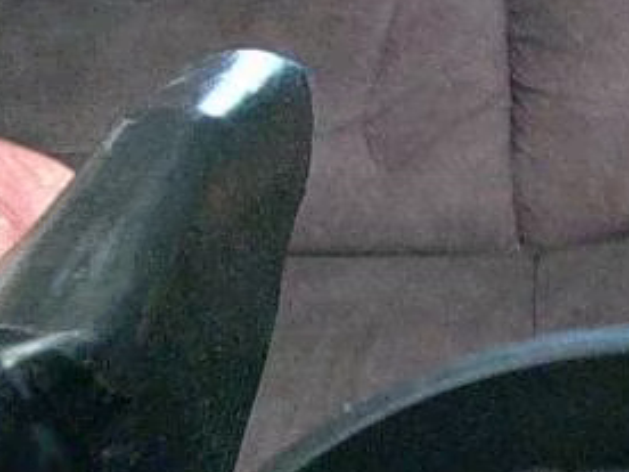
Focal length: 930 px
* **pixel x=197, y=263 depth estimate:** 72 millimetres
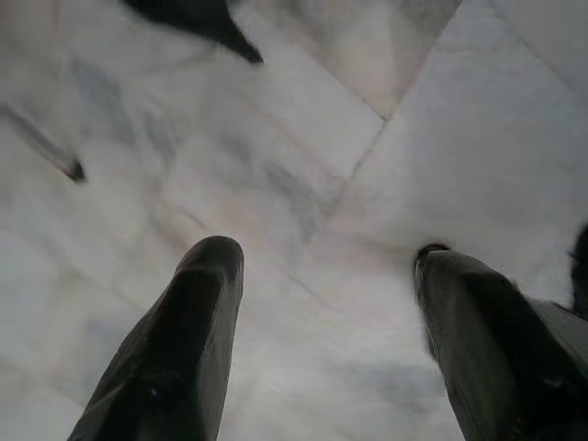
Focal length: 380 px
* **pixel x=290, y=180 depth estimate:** 626 millimetres
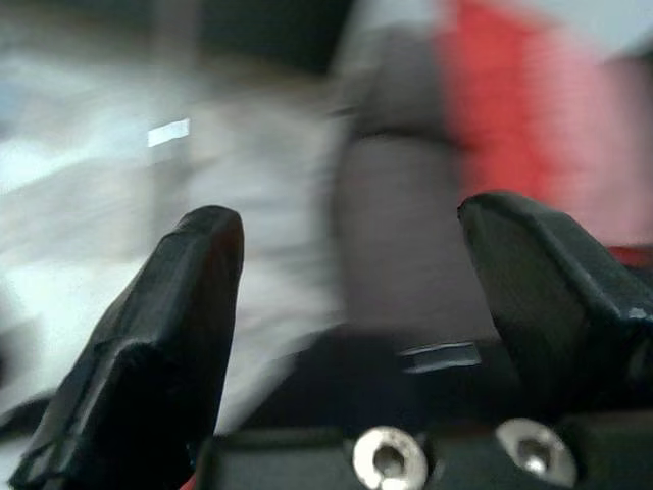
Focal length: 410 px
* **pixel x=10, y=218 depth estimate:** 894 millimetres
